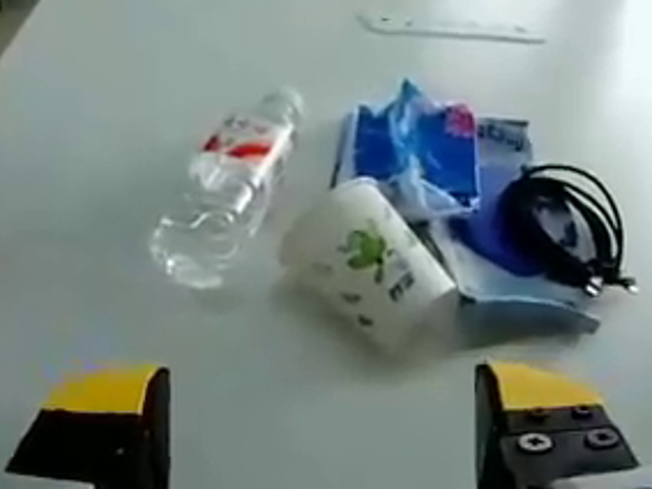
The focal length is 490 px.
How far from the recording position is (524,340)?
28.4 centimetres

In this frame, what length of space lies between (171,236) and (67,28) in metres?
0.38

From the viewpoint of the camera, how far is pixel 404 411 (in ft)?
0.81

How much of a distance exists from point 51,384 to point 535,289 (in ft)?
0.98

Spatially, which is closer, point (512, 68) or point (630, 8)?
point (512, 68)

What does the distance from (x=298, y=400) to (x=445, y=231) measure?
0.500 feet

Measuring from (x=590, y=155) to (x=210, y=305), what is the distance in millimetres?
384

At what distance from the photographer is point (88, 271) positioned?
27.5 centimetres

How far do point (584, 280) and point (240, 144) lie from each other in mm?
247

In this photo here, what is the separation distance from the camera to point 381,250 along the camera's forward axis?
0.25m

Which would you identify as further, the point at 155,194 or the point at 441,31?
the point at 441,31

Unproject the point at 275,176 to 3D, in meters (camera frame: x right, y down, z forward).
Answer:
(-0.032, -0.042, 0.303)

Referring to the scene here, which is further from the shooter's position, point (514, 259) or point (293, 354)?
point (514, 259)

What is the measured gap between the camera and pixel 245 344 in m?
0.26

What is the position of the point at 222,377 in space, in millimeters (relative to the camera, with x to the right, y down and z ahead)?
(-54, 71, 248)

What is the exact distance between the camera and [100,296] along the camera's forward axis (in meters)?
0.27

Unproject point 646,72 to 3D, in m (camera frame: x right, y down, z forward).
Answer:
(0.513, -0.249, 0.616)

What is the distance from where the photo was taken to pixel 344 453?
9.01 inches

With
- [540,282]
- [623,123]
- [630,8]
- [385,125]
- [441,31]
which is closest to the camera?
[540,282]

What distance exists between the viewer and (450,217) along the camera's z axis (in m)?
0.33

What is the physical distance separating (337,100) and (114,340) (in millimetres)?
292

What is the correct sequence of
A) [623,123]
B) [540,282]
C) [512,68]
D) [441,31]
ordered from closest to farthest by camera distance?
[540,282] → [623,123] → [512,68] → [441,31]

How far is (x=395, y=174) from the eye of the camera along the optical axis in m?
0.31
